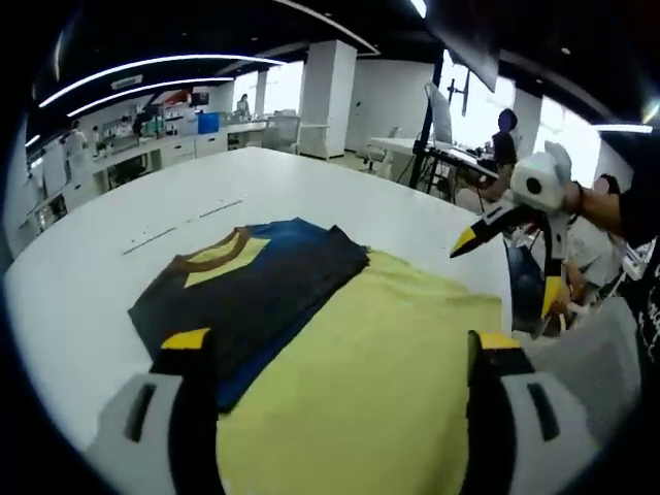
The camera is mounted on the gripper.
How far away does point 261,339 sit from the point where this was shot?
A) 19.4 cm
B) 9.7 cm
A)
is the camera less than 22 cm away from point 244,200
A) No
B) Yes
A)
Point 408,371 and point 422,159: which is further from the camera?
A) point 408,371
B) point 422,159
B)
